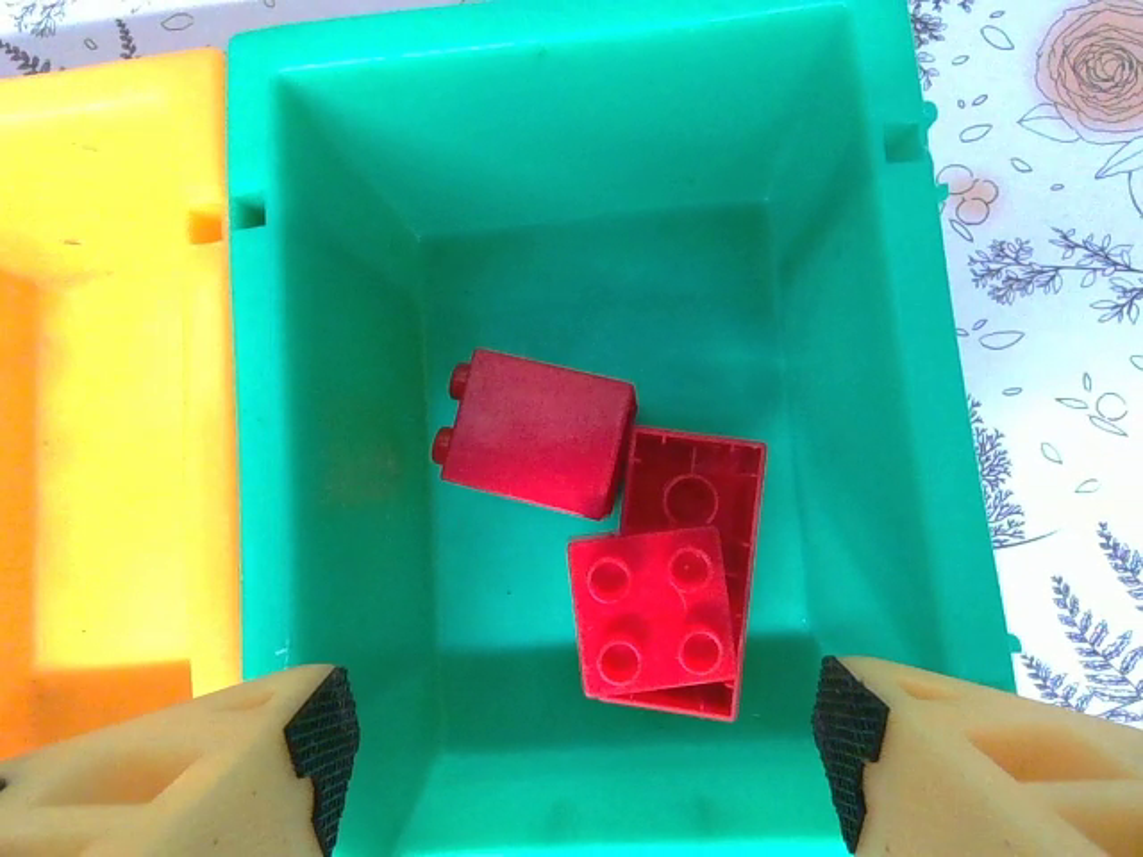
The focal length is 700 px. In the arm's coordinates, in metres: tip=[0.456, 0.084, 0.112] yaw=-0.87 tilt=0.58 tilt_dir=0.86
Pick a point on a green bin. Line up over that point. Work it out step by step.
Green bin: pixel (338, 359)
Going straight down, the gripper lands at: (609, 634)
Gap right in the picture ≈ -0.053 m
Gap up in the picture ≈ 0.057 m
Picture right, in the arm's axes = (cos(yaw), sin(yaw)) = (cos(-0.87), sin(-0.87)) = (0.645, -0.764)
Picture up, in the arm's axes = (-sin(yaw), cos(yaw)) = (0.764, 0.645)
Move = gap right × picture right + gap up × picture up = -0.053 × (0.645, -0.764) + 0.057 × (0.764, 0.645) = (0.009, 0.077) m
New position = tip + move = (0.456, 0.084) + (0.009, 0.077) = (0.465, 0.161) m
Distance to move = √(0.009² + 0.077²) = 0.078 m
Already lined up (within 0.02 m)? 0.078 ≥ 0.02, so no
